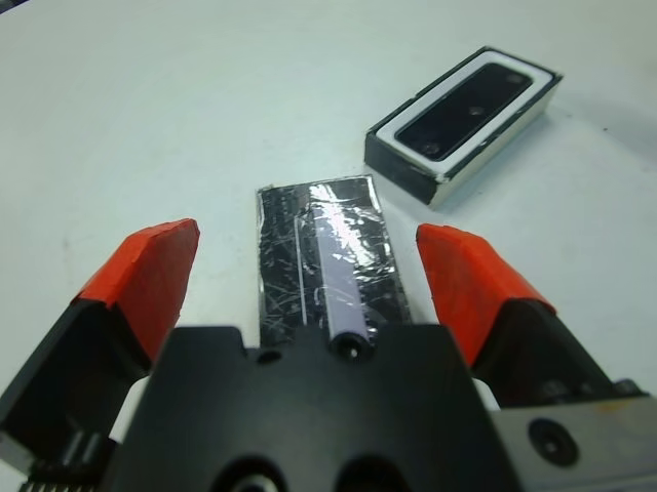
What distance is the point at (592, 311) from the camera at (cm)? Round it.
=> Approximately 13 centimetres.
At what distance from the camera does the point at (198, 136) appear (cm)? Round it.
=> Approximately 21 centimetres.
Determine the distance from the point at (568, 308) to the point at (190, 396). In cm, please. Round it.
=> Approximately 15 centimetres.
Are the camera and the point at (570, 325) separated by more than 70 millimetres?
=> Yes.
